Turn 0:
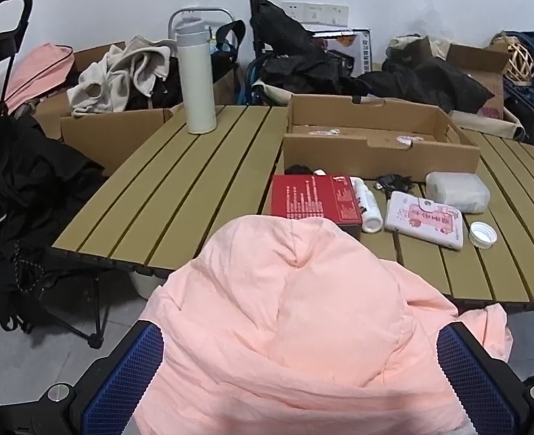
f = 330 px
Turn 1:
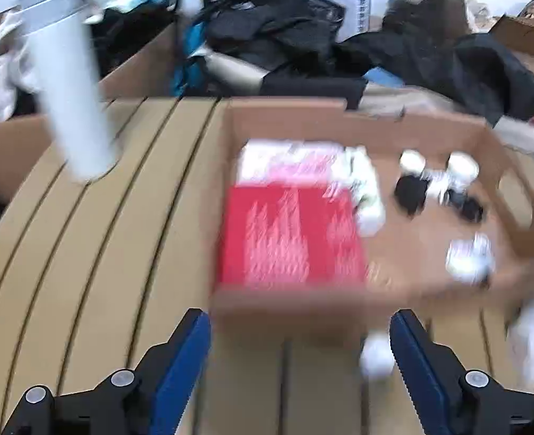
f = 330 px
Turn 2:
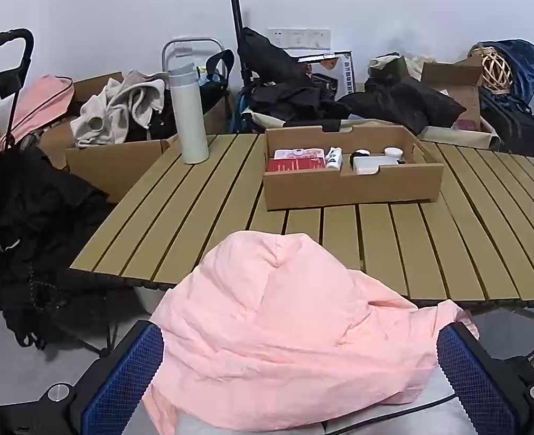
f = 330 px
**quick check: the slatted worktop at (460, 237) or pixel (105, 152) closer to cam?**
the slatted worktop at (460, 237)

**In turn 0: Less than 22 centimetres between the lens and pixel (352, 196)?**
no

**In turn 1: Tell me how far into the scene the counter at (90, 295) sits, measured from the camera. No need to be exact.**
25 centimetres

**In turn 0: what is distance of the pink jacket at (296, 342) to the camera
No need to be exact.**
21 centimetres

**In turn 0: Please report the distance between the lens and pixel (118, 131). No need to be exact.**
80 centimetres

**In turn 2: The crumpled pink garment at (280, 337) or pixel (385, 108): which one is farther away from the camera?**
pixel (385, 108)

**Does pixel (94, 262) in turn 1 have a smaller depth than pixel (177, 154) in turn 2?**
yes

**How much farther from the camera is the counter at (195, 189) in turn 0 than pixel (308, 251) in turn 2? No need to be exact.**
14 centimetres

